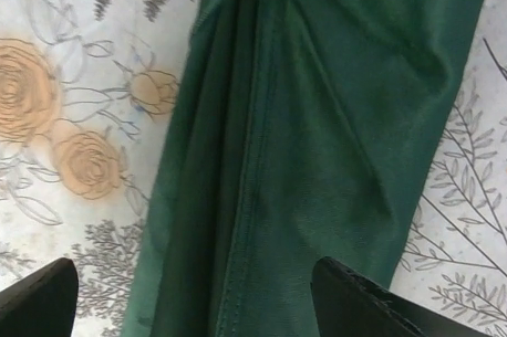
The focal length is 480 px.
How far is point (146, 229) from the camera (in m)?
0.193
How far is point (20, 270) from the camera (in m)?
0.209
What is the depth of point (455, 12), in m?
0.147
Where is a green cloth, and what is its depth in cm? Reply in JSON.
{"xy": [333, 32], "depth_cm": 15.5}
